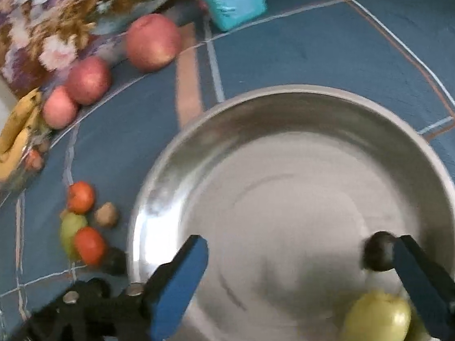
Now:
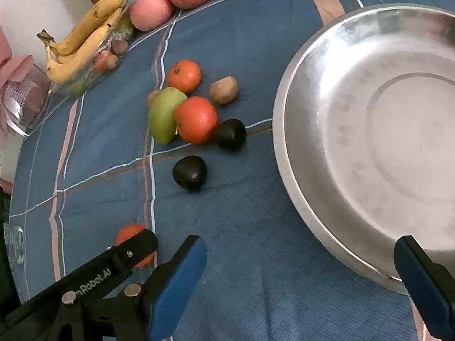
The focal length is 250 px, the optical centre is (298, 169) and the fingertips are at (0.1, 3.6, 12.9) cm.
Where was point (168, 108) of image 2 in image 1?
[71, 235]
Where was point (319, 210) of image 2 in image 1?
[171, 339]
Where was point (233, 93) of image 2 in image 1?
[113, 220]
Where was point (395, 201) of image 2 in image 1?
[244, 325]
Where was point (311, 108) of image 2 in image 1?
[163, 241]
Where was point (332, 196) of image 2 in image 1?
[182, 324]
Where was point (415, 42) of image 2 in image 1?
[271, 134]
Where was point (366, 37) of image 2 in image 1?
[214, 143]
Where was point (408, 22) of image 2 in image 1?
[260, 112]
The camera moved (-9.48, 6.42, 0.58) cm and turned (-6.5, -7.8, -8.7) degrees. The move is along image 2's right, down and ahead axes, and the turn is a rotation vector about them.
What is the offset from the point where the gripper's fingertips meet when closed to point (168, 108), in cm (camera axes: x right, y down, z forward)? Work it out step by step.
Same point in image 1: (71, 235)
Lens distortion: too large to triangulate
Depth by eye: about 19.0 cm
Right of the camera: about -11.3 cm
Down from the camera: about -5.3 cm
Offset = (right, down, depth) - fingertips = (-11.3, -5.3, 19.0) - (0.1, 3.6, 12.9) = (-11.4, -8.9, 6.1) cm
Would closing now pinch that exact spot? no
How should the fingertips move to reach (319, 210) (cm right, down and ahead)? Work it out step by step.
Same point in image 1: (171, 339)
Lens distortion: too large to triangulate
Depth by eye: about 14.0 cm
Right of the camera = (x - centre x) * depth / focal length = (319 - 298) * 14.0 / 250 = 1.2 cm
Down from the camera = (y - centre y) * depth / focal length = (210 - 169) * 14.0 / 250 = 2.3 cm
Offset = (right, down, depth) - fingertips = (1.2, 2.3, 14.0) - (0.1, 3.6, 12.9) = (1.1, -1.3, 1.1) cm
Would closing now pinch that exact spot? maybe
